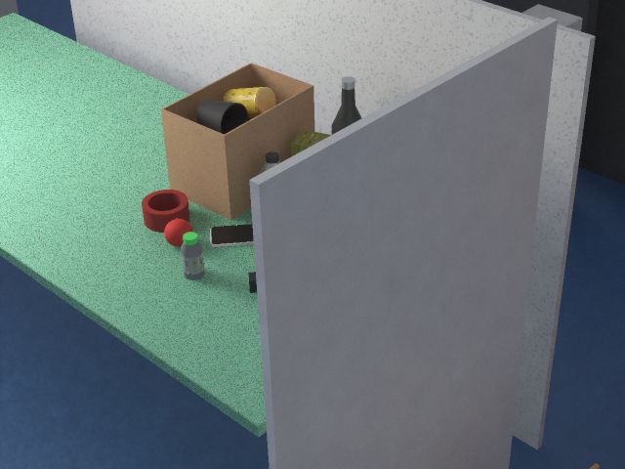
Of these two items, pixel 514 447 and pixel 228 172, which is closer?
pixel 228 172

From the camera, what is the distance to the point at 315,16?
111.84 inches

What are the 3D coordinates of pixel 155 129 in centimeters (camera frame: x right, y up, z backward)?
(-40.8, 27.3, -284.7)

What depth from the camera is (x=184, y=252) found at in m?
2.271

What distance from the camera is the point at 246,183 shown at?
8.146 feet

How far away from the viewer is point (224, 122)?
2.539 metres

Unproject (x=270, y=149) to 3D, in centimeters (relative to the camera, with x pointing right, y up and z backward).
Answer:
(-9.7, 19.4, -250.6)

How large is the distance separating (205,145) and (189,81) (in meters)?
0.998

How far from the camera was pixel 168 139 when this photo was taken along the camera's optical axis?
2.504 metres

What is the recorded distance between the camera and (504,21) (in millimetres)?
2416

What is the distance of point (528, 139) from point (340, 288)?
55.2 centimetres

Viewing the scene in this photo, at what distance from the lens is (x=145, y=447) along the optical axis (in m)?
3.011

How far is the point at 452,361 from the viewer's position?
7.500ft

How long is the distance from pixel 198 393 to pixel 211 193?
23.14 inches

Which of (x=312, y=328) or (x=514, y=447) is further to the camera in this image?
(x=514, y=447)

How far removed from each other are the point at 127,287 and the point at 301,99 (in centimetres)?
60.7
